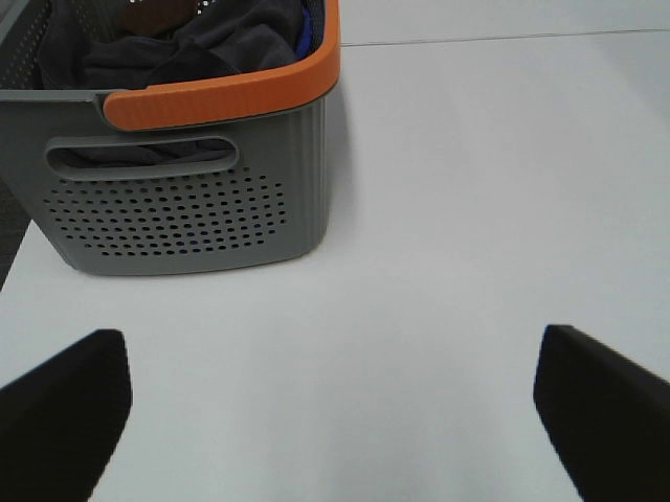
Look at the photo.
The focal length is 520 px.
[request] What is the distance between the camera and the basket at column 188, row 199?
[a] 248mm
[b] 369mm
[c] 166mm
[reply] b
[request] Tell me if the point at column 141, row 470 is farther away than the point at column 374, row 157.
[a] Yes
[b] No
[reply] b
[request] Which of these two is further from the camera: the point at column 58, row 149, the point at column 474, row 209?
[a] the point at column 474, row 209
[b] the point at column 58, row 149
[reply] a
[request] The point at column 210, row 99 is how far from the camera?
[a] 300mm
[b] 651mm
[reply] a
[request] How far apart are the basket at column 188, row 199 and the point at column 141, row 470 in real space, point to point?
[a] 182mm
[b] 656mm
[c] 96mm
[d] 346mm
[reply] a
